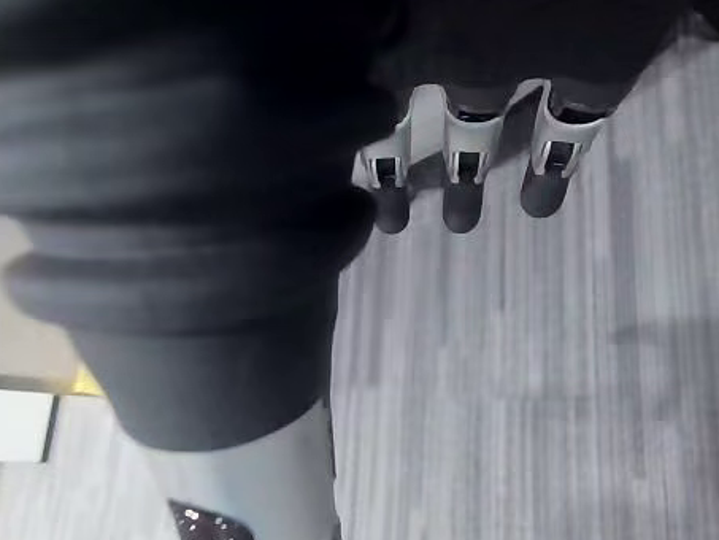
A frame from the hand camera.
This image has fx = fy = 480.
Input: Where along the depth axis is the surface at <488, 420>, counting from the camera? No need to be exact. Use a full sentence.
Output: The distance from the camera to the surface at <488, 420> is 761 millimeters.
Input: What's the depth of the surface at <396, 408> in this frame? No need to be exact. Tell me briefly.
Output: The surface at <396, 408> sits 936 millimeters from the camera.
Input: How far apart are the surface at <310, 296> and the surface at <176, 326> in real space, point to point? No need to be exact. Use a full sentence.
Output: The estimated distance from the surface at <176, 326> to the surface at <310, 296> is 16 millimeters.
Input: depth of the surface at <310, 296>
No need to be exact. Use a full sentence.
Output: Measured from the camera, the surface at <310, 296> is 62 millimeters away.
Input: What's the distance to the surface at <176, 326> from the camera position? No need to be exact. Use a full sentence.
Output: The surface at <176, 326> lies at roughly 56 millimeters from the camera.
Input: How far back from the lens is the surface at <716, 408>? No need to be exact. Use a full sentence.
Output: From the lens, the surface at <716, 408> is about 518 millimeters away.
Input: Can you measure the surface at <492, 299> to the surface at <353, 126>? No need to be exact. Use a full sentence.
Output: The direct distance between the surface at <492, 299> and the surface at <353, 126> works out to 798 millimeters.
